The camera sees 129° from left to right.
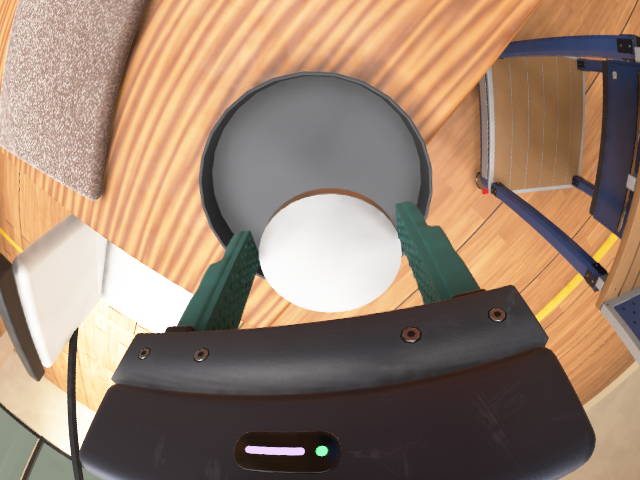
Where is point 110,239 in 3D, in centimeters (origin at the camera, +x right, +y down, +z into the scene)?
(-40.0, -0.1, 44.3)

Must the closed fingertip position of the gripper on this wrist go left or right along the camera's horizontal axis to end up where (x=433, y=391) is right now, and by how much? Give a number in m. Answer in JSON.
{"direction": "right", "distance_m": 0.018}

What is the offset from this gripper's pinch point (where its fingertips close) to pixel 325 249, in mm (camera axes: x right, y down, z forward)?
(1, 9, 1)

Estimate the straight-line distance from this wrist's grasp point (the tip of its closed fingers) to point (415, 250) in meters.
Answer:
0.058

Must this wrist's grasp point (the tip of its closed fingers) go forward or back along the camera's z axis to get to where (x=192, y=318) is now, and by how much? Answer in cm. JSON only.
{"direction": "back", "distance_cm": 5.7}

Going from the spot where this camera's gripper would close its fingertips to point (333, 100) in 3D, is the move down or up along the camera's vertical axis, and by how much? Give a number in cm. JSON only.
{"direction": "up", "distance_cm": 16.8}

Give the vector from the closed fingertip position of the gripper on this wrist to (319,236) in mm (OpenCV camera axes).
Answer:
(-3, 2, -3)

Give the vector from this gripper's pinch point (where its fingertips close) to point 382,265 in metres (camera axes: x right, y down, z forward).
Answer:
(0.033, 0.018, 0.005)

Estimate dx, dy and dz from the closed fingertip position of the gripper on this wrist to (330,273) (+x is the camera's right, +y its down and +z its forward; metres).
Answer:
(0.004, 0.023, 0.009)

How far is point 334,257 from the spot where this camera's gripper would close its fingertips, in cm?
1.5

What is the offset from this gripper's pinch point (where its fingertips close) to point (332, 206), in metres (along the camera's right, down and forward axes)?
(0.004, -0.013, -0.013)

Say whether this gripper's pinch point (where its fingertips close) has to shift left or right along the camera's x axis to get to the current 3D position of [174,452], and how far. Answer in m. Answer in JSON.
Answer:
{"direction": "left", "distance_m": 0.031}

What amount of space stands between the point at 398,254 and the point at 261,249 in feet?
0.248

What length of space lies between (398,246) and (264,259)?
75 millimetres

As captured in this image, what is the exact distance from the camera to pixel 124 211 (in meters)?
0.412

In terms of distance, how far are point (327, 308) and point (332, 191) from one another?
0.077 metres

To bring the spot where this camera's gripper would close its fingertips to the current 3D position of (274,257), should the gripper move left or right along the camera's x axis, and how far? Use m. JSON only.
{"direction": "left", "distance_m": 0.028}

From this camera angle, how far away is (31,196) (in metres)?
1.230

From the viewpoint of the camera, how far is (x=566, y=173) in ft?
3.049

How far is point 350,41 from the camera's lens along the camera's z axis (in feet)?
0.941
